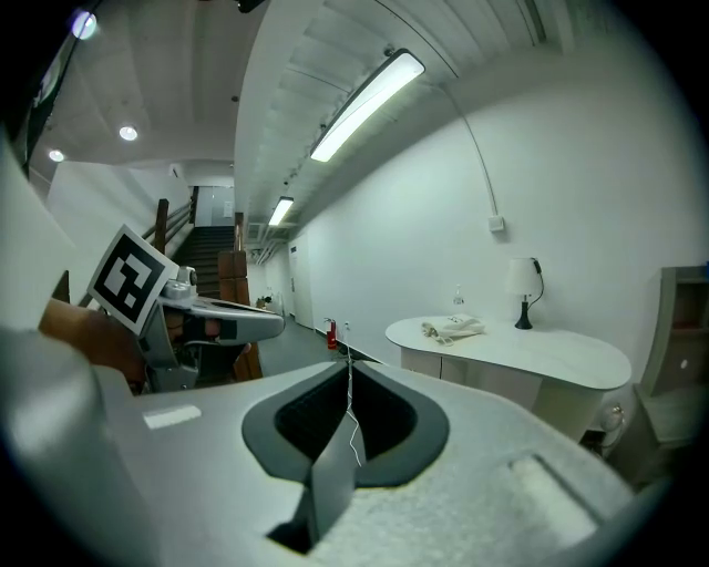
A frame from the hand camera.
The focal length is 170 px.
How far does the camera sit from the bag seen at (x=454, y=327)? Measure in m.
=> Approximately 0.742 meters
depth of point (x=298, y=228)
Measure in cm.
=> Approximately 359.0 centimeters
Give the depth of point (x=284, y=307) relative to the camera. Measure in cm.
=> Approximately 458.6 centimeters
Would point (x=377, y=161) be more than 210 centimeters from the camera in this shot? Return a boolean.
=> False
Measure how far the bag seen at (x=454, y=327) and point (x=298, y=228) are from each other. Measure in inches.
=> Approximately 142.4 inches
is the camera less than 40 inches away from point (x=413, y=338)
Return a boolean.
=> True
